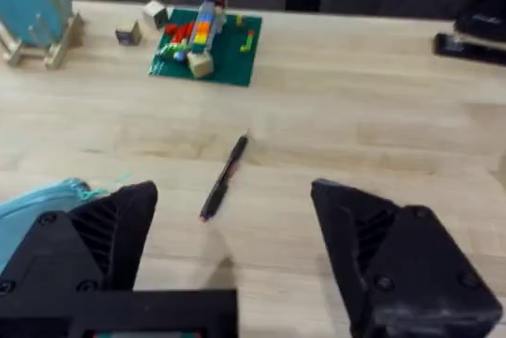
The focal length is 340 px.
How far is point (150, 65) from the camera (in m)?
0.55
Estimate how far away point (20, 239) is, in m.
0.36
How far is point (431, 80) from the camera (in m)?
0.53
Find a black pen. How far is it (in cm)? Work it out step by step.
Pixel: (225, 176)
Opposite edges: (204, 221), (247, 133)
Apparent size = √((247 − 204)² + (221 − 133)²) = 98 px
Actual size ≈ 13.5 cm
Distance = focal length × actual size ÷ apparent size = 340 × 13.5 ÷ 98 = 46.8 cm
